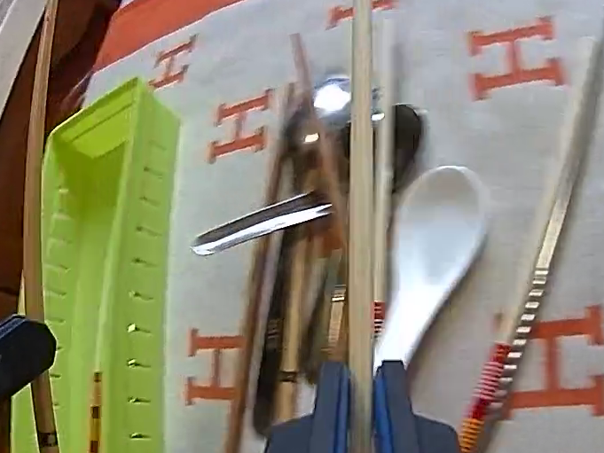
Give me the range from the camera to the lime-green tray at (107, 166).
It's 39 cm away.

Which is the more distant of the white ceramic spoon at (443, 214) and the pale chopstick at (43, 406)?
The white ceramic spoon.

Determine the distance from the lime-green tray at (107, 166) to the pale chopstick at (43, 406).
The distance is about 27 cm.

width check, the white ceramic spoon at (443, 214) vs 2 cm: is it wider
Yes.

